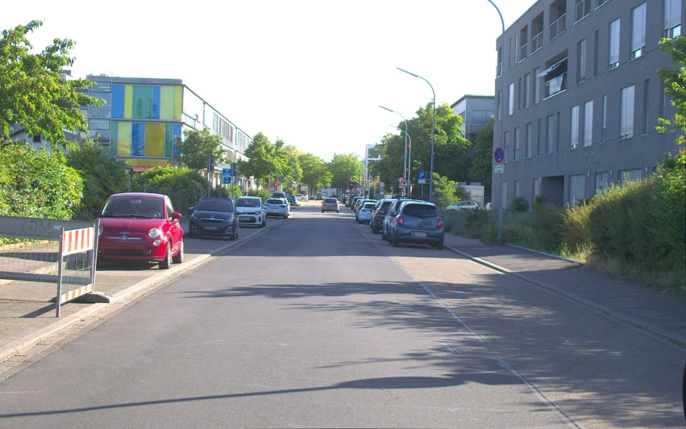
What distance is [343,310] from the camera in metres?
16.4

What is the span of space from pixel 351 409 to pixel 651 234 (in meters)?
15.8

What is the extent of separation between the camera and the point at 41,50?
30175 mm

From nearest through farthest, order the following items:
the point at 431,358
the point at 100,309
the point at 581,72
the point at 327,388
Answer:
1. the point at 327,388
2. the point at 431,358
3. the point at 100,309
4. the point at 581,72

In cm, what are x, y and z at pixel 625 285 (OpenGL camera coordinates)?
(525, -139, -2258)

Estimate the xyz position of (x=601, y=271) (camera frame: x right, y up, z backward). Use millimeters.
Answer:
(5742, -1332, -26908)

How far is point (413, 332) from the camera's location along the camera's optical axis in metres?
14.0

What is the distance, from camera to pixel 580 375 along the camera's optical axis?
11033 millimetres

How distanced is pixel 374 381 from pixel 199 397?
1.60 m

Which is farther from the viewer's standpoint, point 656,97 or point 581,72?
point 581,72

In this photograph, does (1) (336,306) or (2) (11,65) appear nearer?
(1) (336,306)

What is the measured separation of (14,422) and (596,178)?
6074 cm

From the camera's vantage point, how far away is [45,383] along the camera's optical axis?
9.86 m

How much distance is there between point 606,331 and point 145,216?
37.8 ft

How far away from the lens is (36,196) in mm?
27188

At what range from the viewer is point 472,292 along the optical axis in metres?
20.5

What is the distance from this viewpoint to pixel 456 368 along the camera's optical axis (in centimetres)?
1122

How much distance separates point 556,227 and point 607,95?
87.6 ft

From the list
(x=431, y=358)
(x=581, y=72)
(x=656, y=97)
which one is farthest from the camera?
(x=581, y=72)

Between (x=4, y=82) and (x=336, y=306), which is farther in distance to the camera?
(x=4, y=82)

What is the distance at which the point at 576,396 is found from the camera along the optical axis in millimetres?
9868

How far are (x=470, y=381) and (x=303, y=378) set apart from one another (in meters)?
1.40

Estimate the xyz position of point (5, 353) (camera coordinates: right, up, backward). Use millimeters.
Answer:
(-3072, -1301, -11224)
